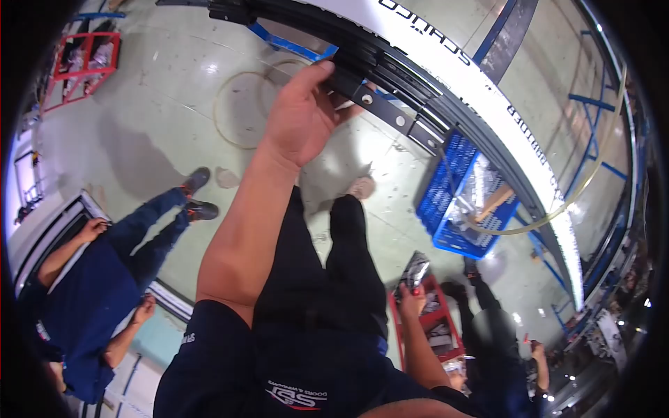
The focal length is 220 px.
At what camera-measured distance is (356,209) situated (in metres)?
1.00

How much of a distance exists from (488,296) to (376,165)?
3.758ft

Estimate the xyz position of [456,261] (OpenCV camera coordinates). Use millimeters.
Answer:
(946, 373, 1419)

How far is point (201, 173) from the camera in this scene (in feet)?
3.54

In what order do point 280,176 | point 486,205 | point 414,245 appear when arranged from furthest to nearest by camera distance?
point 414,245, point 486,205, point 280,176

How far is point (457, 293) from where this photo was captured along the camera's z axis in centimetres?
149.7

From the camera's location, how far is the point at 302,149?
0.772ft

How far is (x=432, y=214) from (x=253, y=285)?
97.6cm

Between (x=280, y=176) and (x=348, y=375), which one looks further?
(x=348, y=375)

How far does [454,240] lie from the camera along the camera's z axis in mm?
1017

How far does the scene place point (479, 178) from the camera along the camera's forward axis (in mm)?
963

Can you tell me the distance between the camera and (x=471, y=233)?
3.555 ft

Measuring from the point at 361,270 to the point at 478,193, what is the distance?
845 millimetres

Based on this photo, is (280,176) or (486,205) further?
(486,205)

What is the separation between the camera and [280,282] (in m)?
0.55

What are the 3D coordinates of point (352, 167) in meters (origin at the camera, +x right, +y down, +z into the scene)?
(0.104, -0.242, 1.121)

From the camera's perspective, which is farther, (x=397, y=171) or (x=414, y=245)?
(x=414, y=245)

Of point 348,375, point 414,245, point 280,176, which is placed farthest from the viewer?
point 414,245

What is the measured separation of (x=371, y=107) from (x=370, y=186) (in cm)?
90.8

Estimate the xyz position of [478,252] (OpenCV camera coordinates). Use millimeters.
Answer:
(865, 234, 1049)

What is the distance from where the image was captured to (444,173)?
1004 mm

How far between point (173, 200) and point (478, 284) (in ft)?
6.66

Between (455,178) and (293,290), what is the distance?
32.85 inches
